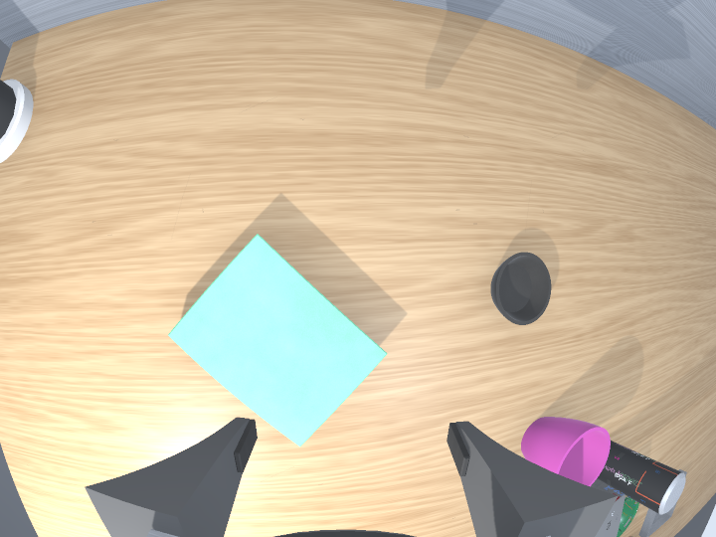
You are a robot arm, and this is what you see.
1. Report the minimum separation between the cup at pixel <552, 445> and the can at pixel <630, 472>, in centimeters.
7.5
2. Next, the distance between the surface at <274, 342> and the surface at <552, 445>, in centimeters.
26.4
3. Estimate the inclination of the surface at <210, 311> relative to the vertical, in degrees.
90
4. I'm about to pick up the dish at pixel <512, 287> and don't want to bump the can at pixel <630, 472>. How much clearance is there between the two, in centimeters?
23.3
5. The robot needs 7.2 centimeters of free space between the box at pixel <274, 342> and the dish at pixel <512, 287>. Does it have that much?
yep
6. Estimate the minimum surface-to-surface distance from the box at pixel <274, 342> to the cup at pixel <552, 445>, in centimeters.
18.6
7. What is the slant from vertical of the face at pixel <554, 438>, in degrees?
8
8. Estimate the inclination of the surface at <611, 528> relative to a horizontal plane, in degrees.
0
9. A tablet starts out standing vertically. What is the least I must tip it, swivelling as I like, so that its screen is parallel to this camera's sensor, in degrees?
78
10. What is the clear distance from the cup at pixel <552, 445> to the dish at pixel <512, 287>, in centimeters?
10.9
